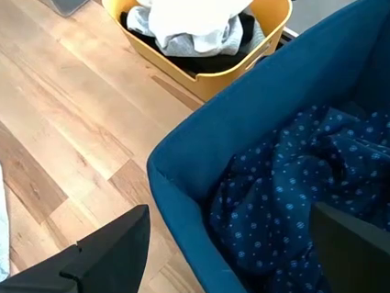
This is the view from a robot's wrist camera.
gripper lateral delta to the navy dotted cloth at (x=348, y=182) = 9.5 cm right
